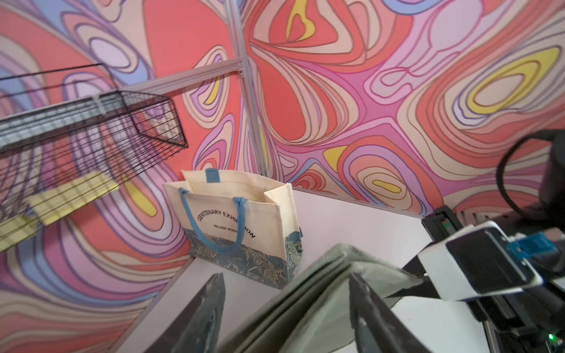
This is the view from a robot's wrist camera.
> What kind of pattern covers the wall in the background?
Colourful swirling, psychedelic shapes
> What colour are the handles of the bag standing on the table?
The handles of the bag are blue.
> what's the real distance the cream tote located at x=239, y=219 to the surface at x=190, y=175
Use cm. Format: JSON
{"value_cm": 23.0}
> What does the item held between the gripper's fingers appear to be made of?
It appears to be made of fabric.
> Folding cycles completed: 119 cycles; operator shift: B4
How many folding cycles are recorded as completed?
119 cycles
